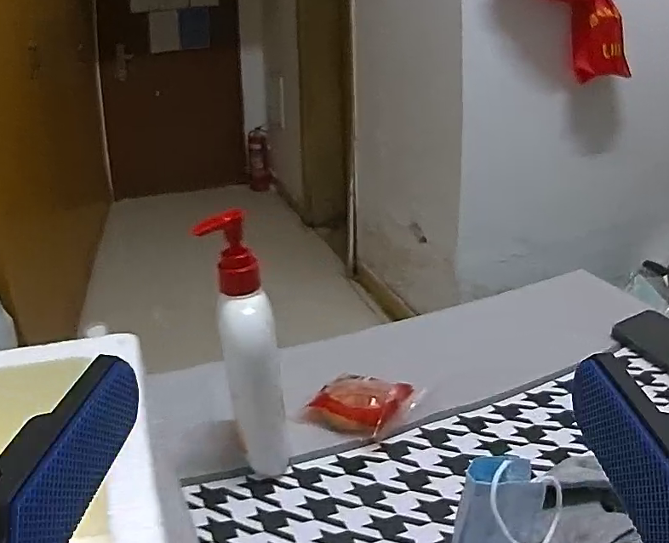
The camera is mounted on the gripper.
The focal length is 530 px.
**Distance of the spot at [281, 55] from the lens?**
Somewhere near 303 centimetres.

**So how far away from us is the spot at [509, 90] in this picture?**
134 centimetres or so.

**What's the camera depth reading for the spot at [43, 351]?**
Roughly 25 centimetres from the viewpoint.

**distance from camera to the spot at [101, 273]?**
Close to 250 centimetres.

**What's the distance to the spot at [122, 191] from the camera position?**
364 centimetres from the camera.

